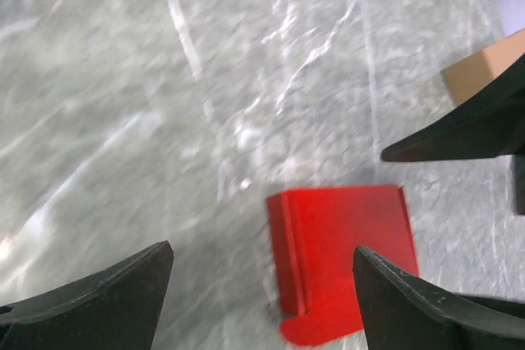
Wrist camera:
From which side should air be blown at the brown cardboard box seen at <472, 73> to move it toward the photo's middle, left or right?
Right
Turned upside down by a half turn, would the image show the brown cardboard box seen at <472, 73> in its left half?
Yes
